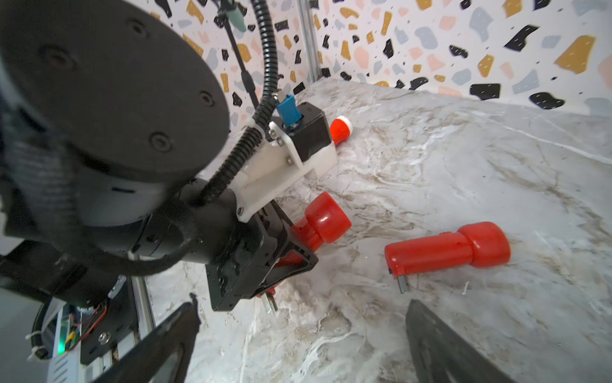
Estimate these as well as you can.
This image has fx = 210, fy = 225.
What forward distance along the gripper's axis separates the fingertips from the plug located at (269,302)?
0.09 meters.

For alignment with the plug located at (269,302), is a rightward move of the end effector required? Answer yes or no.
No.

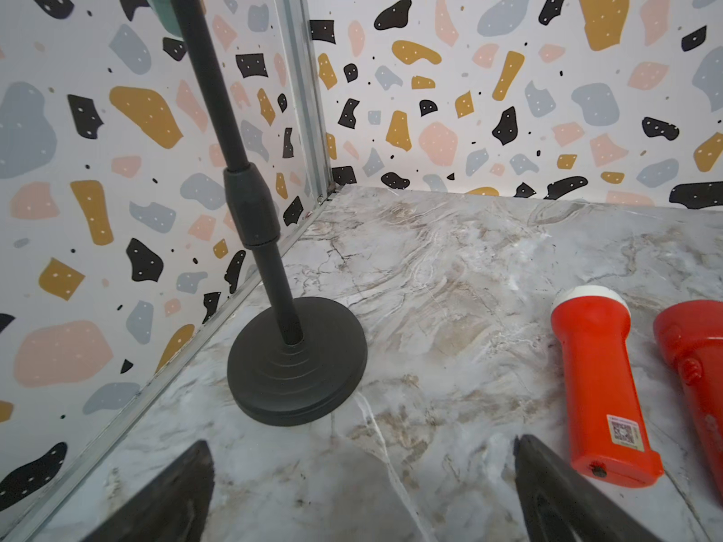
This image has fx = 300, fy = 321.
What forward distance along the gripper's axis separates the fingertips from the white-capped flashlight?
0.07 meters.

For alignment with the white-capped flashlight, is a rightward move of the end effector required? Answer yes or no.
Yes.

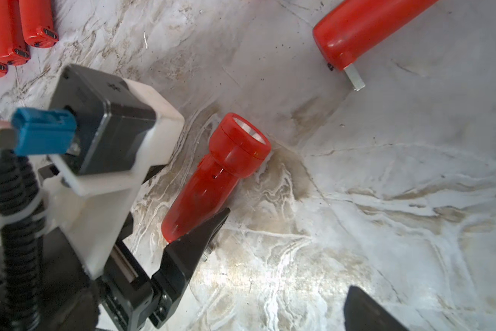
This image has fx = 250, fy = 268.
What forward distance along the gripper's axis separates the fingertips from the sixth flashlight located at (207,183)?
0.12 meters.

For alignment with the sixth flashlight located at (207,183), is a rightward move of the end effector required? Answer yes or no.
No.

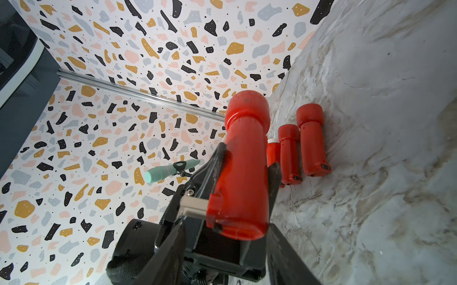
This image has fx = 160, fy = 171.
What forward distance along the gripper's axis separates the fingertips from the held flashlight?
0.02 meters.

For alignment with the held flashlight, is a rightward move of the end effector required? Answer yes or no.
Yes.

